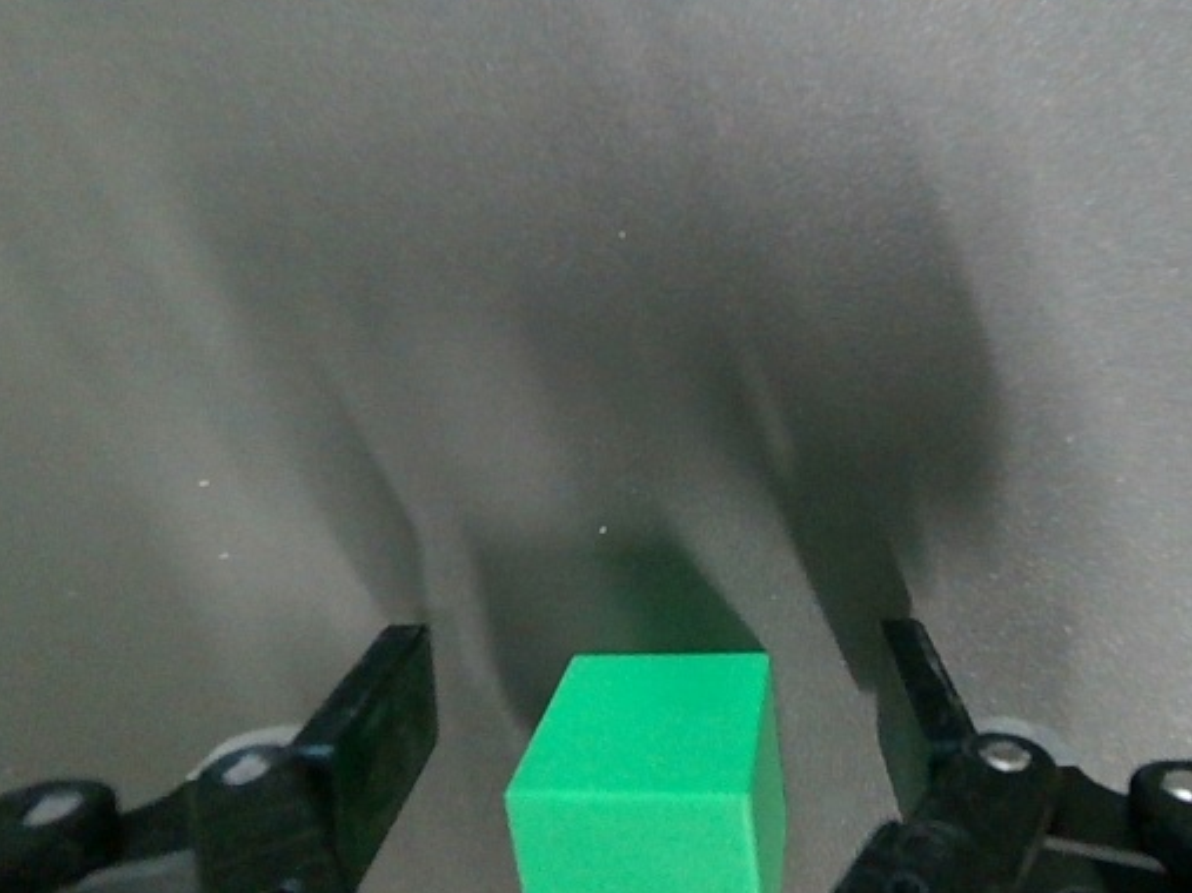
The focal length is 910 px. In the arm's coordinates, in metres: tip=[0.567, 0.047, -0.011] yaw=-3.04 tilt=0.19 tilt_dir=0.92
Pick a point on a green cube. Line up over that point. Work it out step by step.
Green cube: at (647, 800)
Where the gripper would land: (657, 695)
Error right in the image ≈ 0.007 m
Error up in the image ≈ 0.010 m (as if seen from straight overhead; perspective puts the point's pixel below the landing spot)
Image right, in the arm's axes = (cos(yaw), sin(yaw)) = (cos(-3.04), sin(-3.04)) = (-0.995, -0.101)
Image up, in the arm's axes = (-sin(yaw), cos(yaw)) = (0.101, -0.995)
Move = error right × image right + error up × image up = 0.007 × (-0.995, -0.101) + 0.010 × (0.101, -0.995) = (-0.006, -0.011) m
New position = tip + move = (0.567, 0.047) + (-0.006, -0.011) = (0.561, 0.036) m
Length of the move = √((-0.006)² + (-0.011)²) = 0.013 m
Lined up before moving (within 0.02 m)? 0.013 < 0.02, so yes
